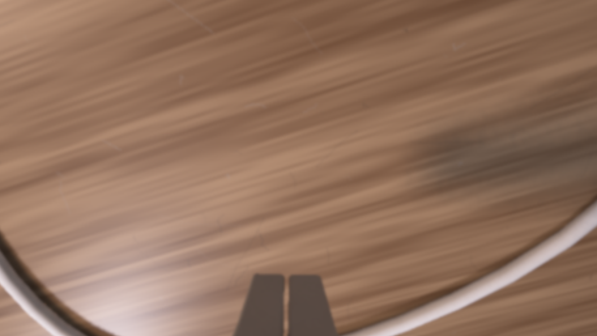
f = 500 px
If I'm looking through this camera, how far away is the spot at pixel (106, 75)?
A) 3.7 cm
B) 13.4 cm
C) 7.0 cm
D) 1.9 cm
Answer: B
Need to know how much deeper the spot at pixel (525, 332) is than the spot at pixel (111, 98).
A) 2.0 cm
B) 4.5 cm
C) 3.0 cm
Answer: B
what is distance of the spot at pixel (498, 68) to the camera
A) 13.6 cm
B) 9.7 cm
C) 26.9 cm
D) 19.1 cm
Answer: A
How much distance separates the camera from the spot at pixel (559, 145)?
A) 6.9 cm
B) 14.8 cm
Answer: B
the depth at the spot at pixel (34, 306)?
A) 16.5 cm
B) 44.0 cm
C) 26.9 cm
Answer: A
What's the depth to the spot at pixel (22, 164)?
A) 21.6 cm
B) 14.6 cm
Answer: B
